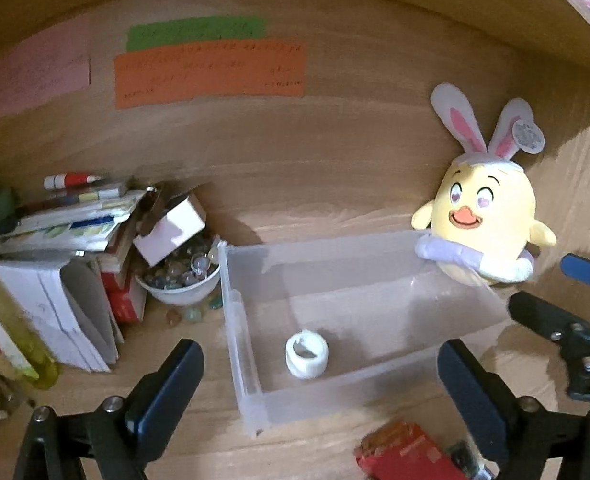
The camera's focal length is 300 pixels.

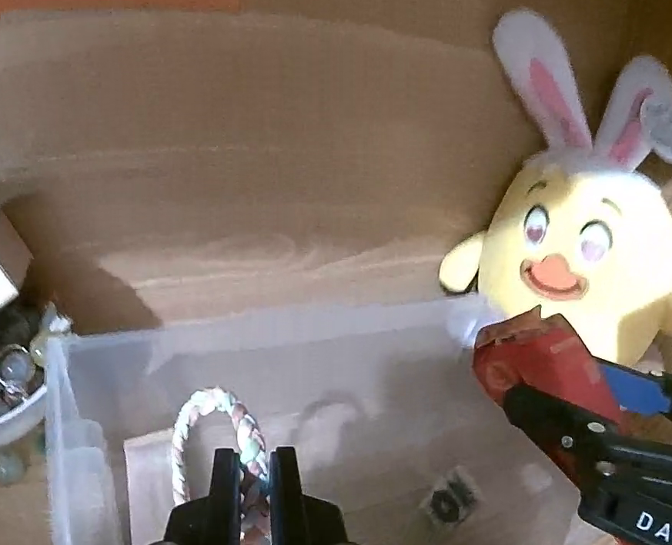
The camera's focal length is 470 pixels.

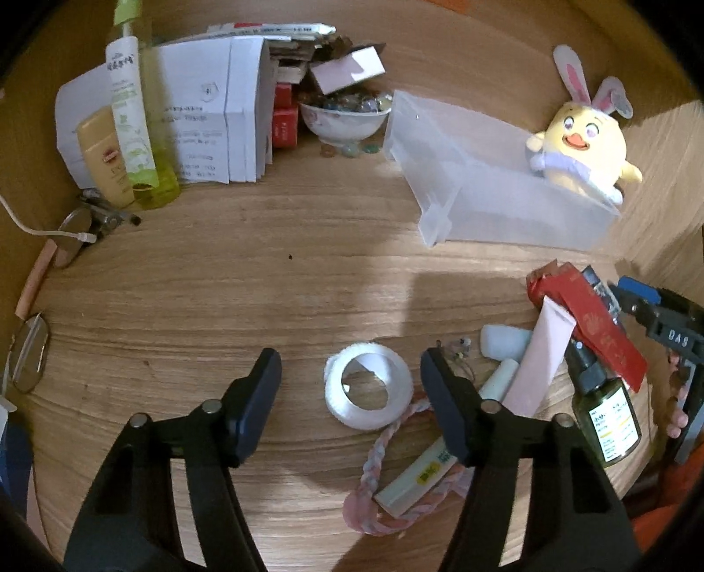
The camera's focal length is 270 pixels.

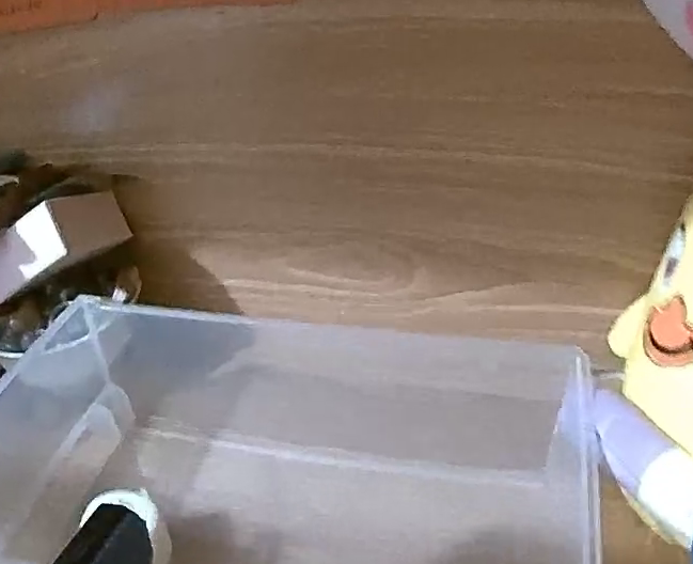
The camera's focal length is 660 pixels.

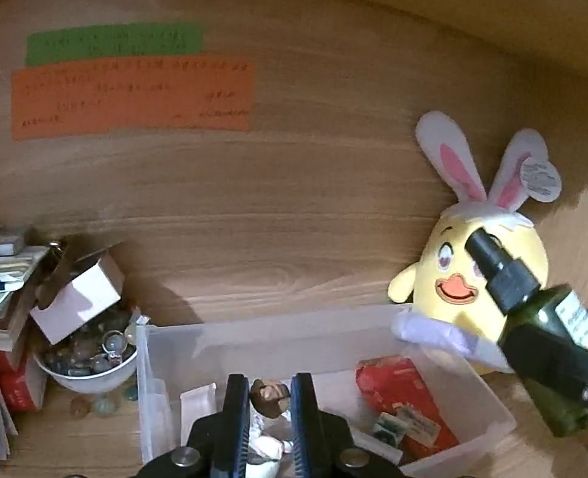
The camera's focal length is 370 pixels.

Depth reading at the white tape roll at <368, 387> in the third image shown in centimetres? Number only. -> 13.1
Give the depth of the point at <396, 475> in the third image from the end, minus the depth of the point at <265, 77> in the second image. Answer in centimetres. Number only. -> -14.3
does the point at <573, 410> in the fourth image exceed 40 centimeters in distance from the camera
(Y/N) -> N
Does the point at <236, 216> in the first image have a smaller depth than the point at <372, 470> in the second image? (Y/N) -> N
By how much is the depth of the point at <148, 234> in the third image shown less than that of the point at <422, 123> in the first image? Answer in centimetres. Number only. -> 17.7
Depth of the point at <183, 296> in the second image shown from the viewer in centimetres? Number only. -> 30.0
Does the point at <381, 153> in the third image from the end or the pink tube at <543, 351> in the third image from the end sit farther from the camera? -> point at <381, 153> in the third image from the end
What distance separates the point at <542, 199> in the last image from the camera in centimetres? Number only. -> 33.4
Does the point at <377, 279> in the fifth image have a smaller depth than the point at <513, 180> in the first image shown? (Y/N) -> N
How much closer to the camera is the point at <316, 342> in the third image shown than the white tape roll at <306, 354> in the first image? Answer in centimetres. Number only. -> 11.1
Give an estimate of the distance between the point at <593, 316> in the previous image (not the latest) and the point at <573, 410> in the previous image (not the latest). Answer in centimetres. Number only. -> 11.5
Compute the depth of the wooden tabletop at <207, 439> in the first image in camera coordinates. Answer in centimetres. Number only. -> 19.7
